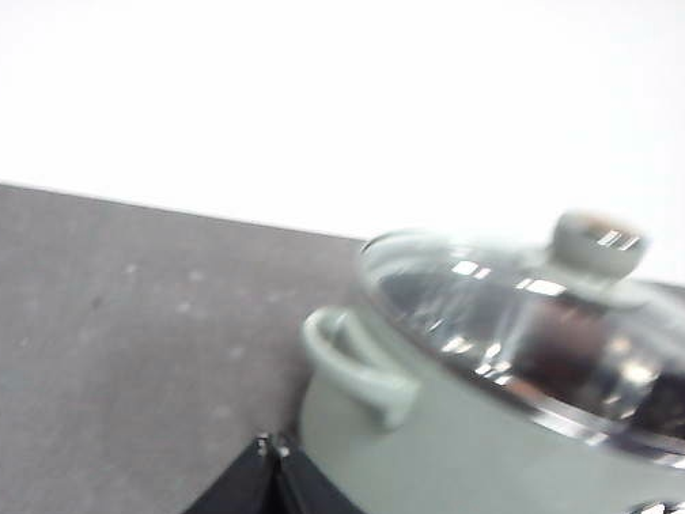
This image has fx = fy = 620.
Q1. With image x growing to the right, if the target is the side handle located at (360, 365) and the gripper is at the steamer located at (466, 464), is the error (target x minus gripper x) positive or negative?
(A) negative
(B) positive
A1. (A) negative

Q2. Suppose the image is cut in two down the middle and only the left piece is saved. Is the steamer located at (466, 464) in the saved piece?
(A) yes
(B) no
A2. (B) no

